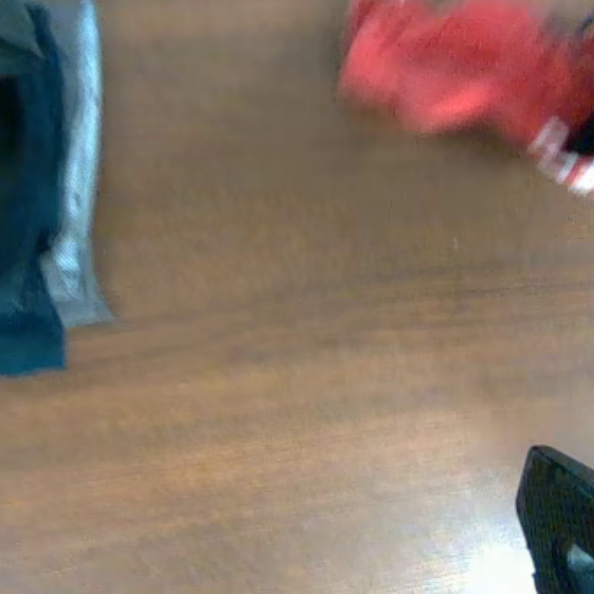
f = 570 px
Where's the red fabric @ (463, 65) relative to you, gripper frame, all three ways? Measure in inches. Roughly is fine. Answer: 6 right / 1 up / 15 forward
